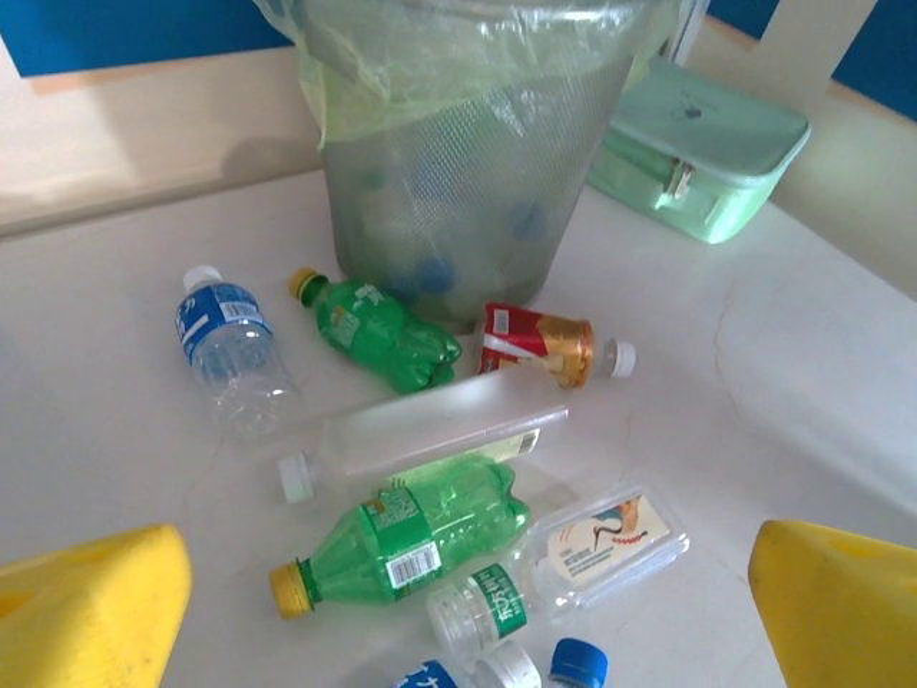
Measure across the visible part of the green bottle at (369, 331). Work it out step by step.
Real size ~ 5.7 cm
Edges: (353, 358), (391, 297)
Size in the image = sqrt((391 - 353)**2 + (358 - 297)**2) = 72 px
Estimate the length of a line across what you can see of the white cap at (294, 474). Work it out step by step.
Real size ~ 3.0 cm
Edges: (290, 456), (301, 500)
Size in the image = sqrt((301 - 290)**2 + (500 - 456)**2) = 45 px
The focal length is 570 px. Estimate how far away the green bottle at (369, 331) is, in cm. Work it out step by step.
Depth = focal length * real size / size in the image = 570 * 5.7 / 72 = 45.1 cm
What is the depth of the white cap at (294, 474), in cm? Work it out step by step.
Depth = focal length * real size / size in the image = 570 * 3.0 / 45 = 38.0 cm
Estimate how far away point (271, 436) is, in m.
0.42
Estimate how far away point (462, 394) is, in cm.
40.9
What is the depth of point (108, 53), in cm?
49.9
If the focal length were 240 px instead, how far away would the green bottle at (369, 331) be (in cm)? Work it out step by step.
Depth = focal length * real size / size in the image = 240 * 5.7 / 72 = 19.0 cm
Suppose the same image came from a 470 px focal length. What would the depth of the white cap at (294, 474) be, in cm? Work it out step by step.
Depth = focal length * real size / size in the image = 470 * 3.0 / 45 = 31.3 cm
